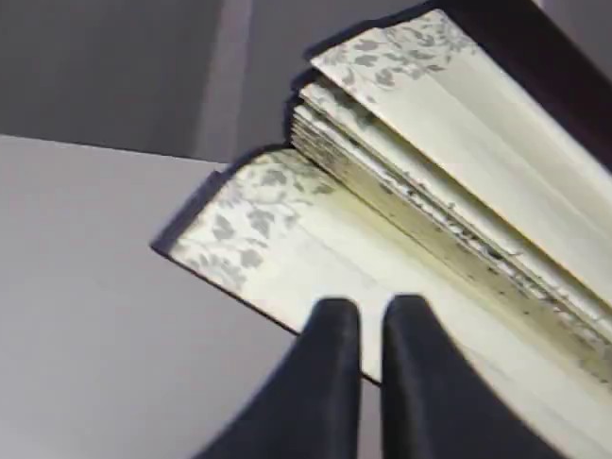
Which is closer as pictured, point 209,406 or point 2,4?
point 209,406

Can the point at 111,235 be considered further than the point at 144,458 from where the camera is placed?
Yes

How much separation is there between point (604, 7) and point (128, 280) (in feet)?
3.714

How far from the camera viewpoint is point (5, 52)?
1054mm

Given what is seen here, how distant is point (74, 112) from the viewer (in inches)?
44.23

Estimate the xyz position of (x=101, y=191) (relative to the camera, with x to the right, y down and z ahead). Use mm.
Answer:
(-125, -24, 534)

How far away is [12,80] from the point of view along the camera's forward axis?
3.533ft

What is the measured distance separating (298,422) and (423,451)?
0.042 feet

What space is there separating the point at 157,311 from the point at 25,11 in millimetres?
702

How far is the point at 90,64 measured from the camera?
109.3cm

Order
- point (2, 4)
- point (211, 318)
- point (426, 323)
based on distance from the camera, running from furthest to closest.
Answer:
point (2, 4)
point (211, 318)
point (426, 323)

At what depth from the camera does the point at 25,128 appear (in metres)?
1.117

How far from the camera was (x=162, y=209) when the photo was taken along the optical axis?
53.9 cm

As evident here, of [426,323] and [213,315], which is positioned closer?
[426,323]

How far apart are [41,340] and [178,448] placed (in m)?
0.088

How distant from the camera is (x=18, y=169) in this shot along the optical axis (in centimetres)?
52.8

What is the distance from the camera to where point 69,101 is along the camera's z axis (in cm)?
111.3

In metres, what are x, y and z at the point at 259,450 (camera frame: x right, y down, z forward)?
(-0.004, 0.020, 0.078)

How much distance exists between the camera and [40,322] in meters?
0.425

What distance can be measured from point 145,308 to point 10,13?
0.700 m

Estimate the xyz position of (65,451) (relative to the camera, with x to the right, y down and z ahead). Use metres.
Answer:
(-0.096, 0.089, 0.363)

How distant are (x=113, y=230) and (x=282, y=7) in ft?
2.345

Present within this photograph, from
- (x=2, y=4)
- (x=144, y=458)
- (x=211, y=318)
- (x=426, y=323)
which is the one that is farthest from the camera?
(x=2, y=4)
